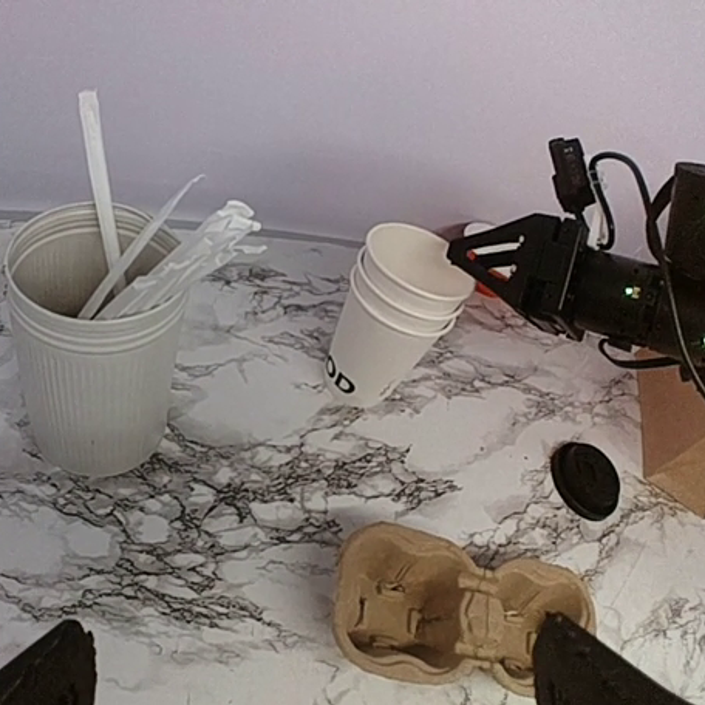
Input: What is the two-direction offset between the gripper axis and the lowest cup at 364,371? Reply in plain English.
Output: Aligning the claw with the lowest cup at 364,371 in the gripper frame takes 4.3 cm to the right and 8.0 cm down.
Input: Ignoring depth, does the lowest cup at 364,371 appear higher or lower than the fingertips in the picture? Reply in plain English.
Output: In the picture, the lowest cup at 364,371 appears higher than the fingertips.
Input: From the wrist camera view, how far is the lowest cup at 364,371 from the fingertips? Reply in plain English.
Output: Measured from the fingertips, the lowest cup at 364,371 is 33.2 cm away.
